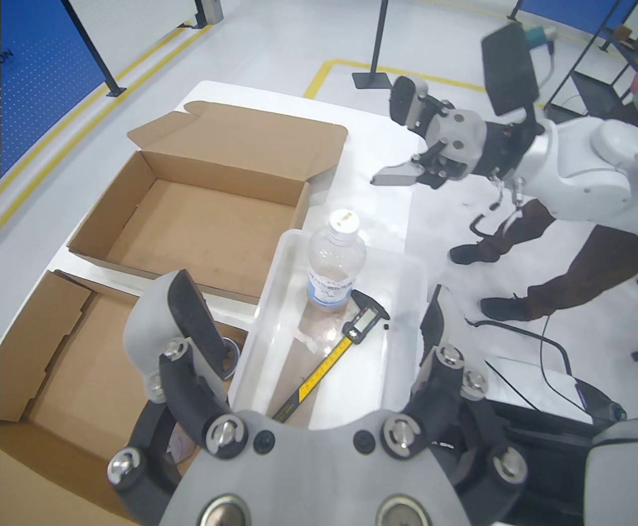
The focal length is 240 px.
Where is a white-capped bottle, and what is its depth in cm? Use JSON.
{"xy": [337, 249], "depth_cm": 24.7}
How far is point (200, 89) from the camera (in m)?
0.603
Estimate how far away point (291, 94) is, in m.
1.855
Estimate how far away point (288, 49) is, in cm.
217.6
